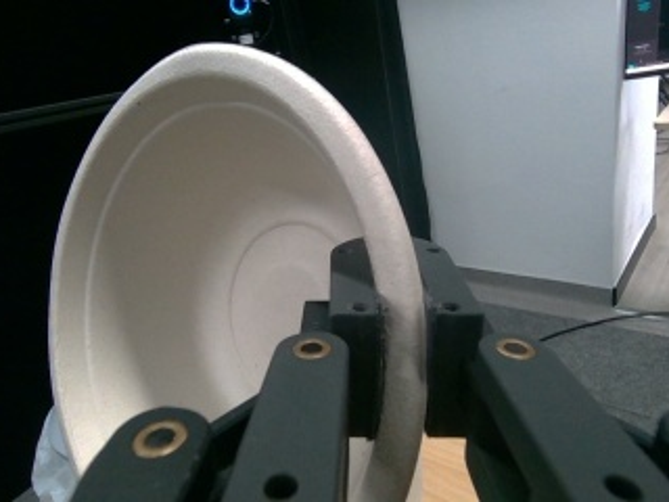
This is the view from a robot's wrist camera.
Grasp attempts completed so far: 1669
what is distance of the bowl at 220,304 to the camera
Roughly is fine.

20 centimetres.

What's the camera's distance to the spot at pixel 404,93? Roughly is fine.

176 centimetres.

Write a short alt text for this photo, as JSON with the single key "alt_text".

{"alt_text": "A dark robot gripper pinching the rim of an off-white bowl, with a pale wall and grey floor behind it."}

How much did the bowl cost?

I can't tell what the bowl cost from this photo.

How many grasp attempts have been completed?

So far, 1669 grasp attempts have been completed.

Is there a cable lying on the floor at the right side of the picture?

Yes, a thin dark cable runs along the floor on the right.

